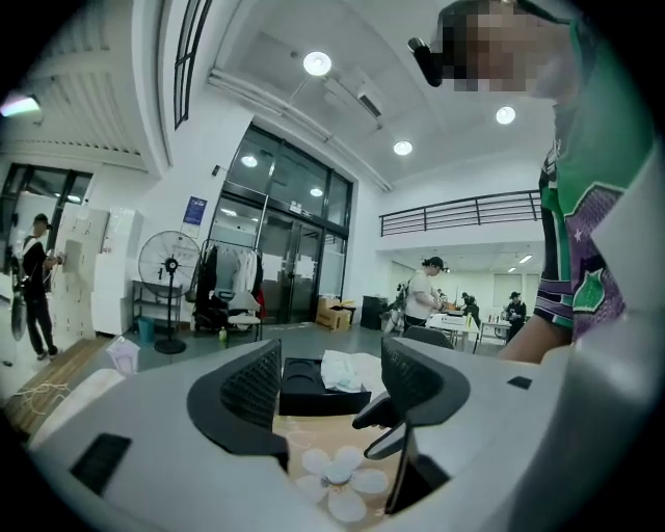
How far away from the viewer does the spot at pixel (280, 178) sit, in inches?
approximately 138 in

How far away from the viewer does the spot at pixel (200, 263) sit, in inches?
approximately 83 in

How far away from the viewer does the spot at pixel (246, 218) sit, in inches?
approximately 117 in

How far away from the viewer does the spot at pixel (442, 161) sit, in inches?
approximately 164 in

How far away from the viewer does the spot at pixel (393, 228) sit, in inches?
approximately 207 in

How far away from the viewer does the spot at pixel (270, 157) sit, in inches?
approximately 130 in

